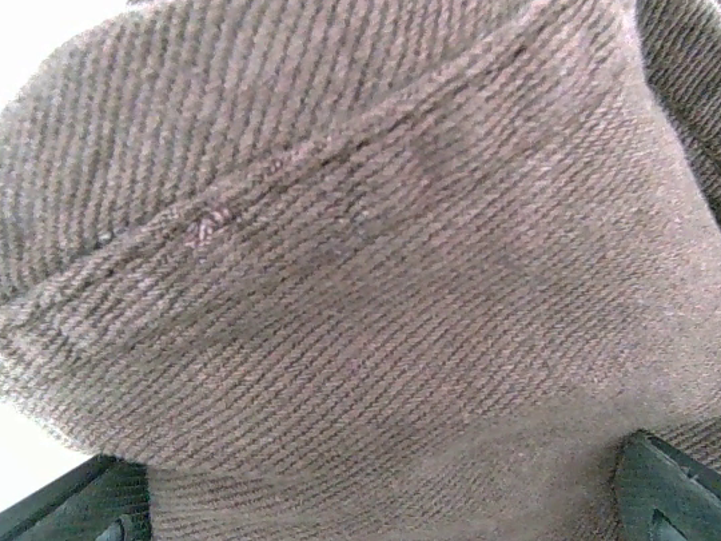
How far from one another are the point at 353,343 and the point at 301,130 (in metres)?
0.027

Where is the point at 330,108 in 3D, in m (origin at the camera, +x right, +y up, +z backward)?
(-0.003, 0.019, -0.061)

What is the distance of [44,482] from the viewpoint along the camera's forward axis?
0.149 metres

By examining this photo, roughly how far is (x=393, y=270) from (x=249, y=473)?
34 millimetres

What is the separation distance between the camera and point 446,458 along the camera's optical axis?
76mm

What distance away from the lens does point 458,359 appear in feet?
0.232

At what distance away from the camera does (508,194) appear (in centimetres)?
6.6

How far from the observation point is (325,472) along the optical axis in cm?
7.2

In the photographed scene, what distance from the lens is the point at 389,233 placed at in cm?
6.4

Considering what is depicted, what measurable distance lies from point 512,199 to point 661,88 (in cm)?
5.4

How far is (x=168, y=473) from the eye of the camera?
0.248 feet

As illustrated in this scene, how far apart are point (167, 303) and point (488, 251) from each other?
4.0cm

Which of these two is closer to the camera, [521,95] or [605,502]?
[521,95]

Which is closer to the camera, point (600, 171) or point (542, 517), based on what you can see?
point (600, 171)

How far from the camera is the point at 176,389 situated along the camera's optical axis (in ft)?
0.220

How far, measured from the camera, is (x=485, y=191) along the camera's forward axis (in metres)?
0.065

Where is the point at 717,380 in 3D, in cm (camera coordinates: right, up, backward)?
(6.0, -1.8, -8.5)

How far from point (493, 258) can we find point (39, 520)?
6.6cm

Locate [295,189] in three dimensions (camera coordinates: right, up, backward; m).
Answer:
(-0.007, 0.009, -0.061)

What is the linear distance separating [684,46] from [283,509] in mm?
104

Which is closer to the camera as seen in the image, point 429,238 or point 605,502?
point 429,238
